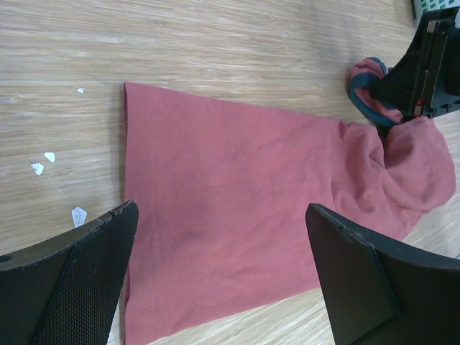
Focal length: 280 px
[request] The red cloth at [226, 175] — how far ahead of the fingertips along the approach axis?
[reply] 82 mm
